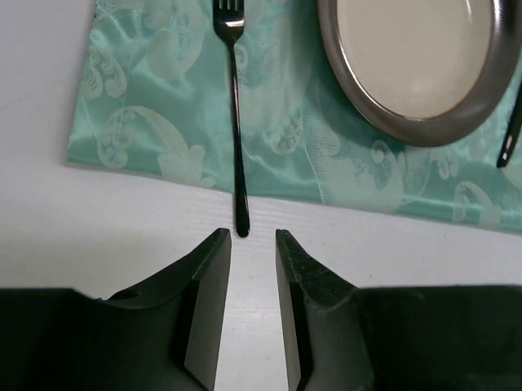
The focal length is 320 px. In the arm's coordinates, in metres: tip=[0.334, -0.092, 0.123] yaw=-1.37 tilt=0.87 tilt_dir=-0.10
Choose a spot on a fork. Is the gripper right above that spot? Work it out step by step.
Fork: pixel (229, 11)
Going straight down, the gripper lands at: (208, 211)
Offset right in the picture ≈ 0.015 m
Offset up in the picture ≈ 0.151 m
Picture right, in the arm's axes = (cos(yaw), sin(yaw)) = (cos(-1.37), sin(-1.37)) = (0.199, -0.980)
Picture up, in the arm's axes = (-sin(yaw), cos(yaw)) = (0.980, 0.199)
Move = offset right × picture right + offset up × picture up = 0.015 × (0.199, -0.980) + 0.151 × (0.980, 0.199) = (0.151, 0.015) m
New position = tip + move = (0.334, -0.092) + (0.151, 0.015) = (0.485, -0.077) m
Distance to move = √(0.151² + 0.015²) = 0.152 m
Lined up (within 0.02 m)? 0.152 ≥ 0.02, so no
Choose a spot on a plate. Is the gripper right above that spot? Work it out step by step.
Plate: pixel (425, 67)
Going straight down, the gripper lands at: (208, 211)
Offset right in the picture ≈ 0.202 m
Offset up in the picture ≈ 0.130 m
Picture right, in the arm's axes = (cos(yaw), sin(yaw)) = (cos(-1.37), sin(-1.37)) = (0.199, -0.980)
Picture up, in the arm's axes = (-sin(yaw), cos(yaw)) = (0.980, 0.199)
Move = offset right × picture right + offset up × picture up = 0.202 × (0.199, -0.980) + 0.130 × (0.980, 0.199) = (0.168, -0.172) m
New position = tip + move = (0.334, -0.092) + (0.168, -0.172) = (0.502, -0.264) m
Distance to move = √(0.168² + (-0.172)²) = 0.240 m
Lined up (within 0.02 m)? 0.240 ≥ 0.02, so no
